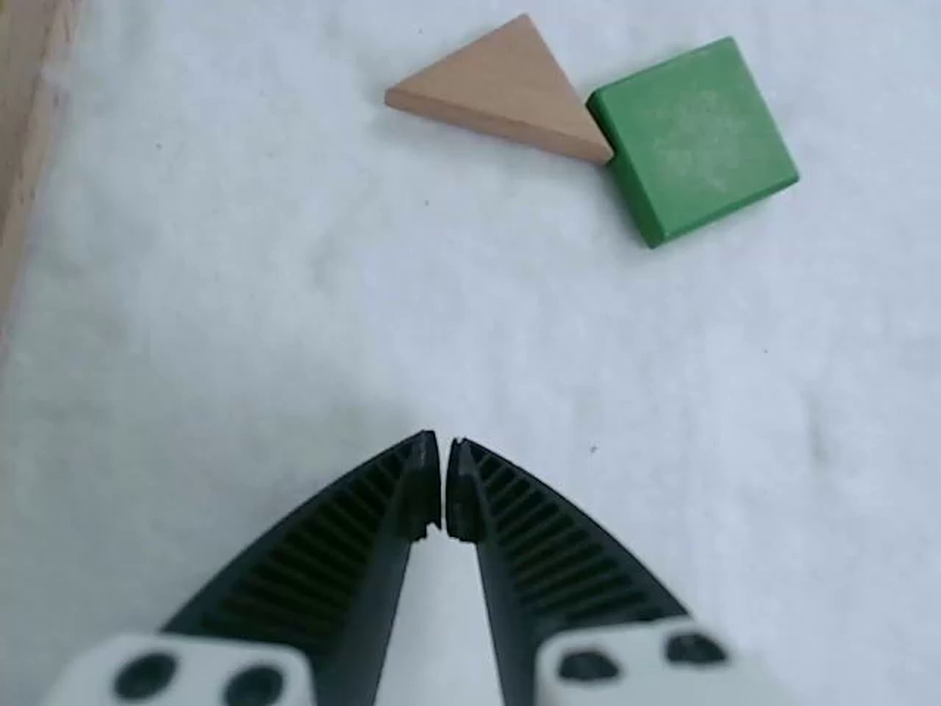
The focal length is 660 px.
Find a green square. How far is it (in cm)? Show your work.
Position in the image: (687, 124)
Opposite edges: (614, 173), (765, 104)
Size in pixels = √((765 − 614)² + (173 − 104)²) = 166 px
True size ≈ 3.5 cm
Distance from the camera = focal length × true size ÷ size in pixels = 660 × 3.5 ÷ 166 = 13.9 cm
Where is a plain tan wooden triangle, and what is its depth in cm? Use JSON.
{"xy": [505, 87], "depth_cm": 13.5}
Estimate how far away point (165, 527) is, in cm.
12.8
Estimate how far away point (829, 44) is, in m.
0.154
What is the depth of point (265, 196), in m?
0.134
